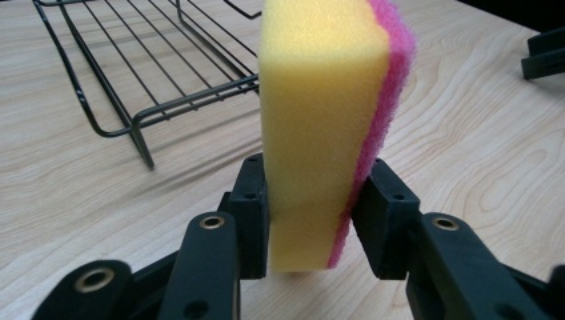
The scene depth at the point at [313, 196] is 8.0 centimeters.
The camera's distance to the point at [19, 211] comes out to 15.7 centimeters.
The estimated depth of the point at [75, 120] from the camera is 20.7 centimeters.
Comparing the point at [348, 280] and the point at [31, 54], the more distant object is the point at [31, 54].
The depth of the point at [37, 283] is 13.5 centimeters.
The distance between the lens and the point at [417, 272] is 7.0 centimeters.
